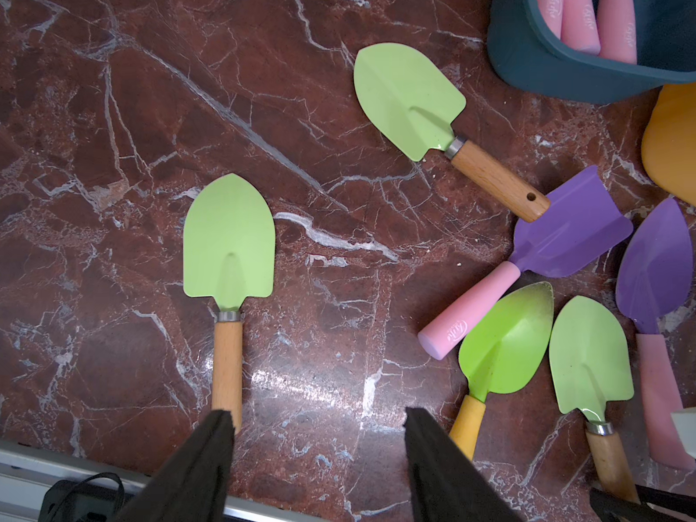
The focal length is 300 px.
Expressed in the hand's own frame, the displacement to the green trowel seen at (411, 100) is 8.1 centimetres to the right, 8.6 centimetres up and 22.1 centimetres forward.
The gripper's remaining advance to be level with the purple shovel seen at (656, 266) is 17.2 centimetres.
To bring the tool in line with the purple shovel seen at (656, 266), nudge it right.
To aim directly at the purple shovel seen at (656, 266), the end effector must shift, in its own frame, down.
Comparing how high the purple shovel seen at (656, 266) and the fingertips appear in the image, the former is higher.
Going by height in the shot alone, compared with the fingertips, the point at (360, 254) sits higher.
